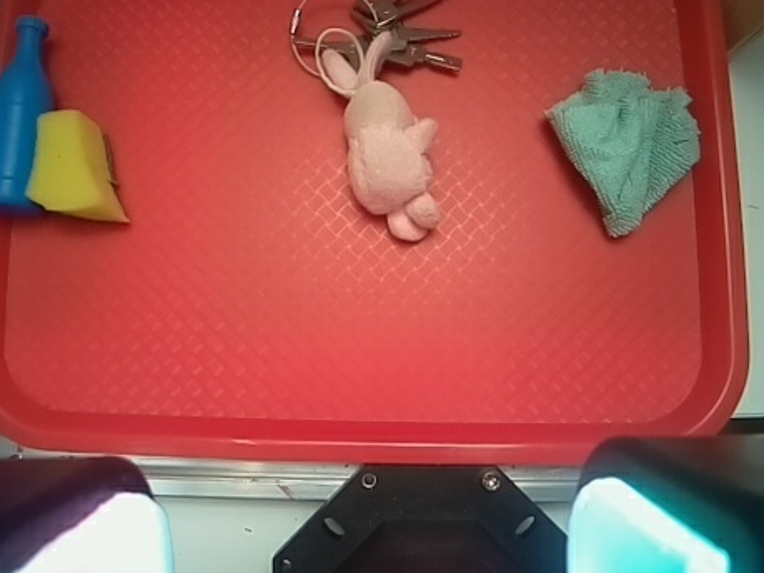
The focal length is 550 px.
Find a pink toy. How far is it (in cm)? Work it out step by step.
Position in the image: (388, 167)
Edges: (366, 52), (417, 240)
Apparent size = sqrt((417 - 366)^2 + (240 - 52)^2) = 195 px
True size ≈ 10.7 cm
Depth = focal length * true size / apparent size = 550 * 10.7 / 195 = 30.2 cm
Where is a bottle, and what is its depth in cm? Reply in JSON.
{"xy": [22, 97], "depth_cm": 27.9}
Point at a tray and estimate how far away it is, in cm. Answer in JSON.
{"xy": [255, 322], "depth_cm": 29.3}
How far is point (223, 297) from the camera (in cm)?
29.5
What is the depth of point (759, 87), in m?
0.305
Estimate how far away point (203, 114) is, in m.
0.304
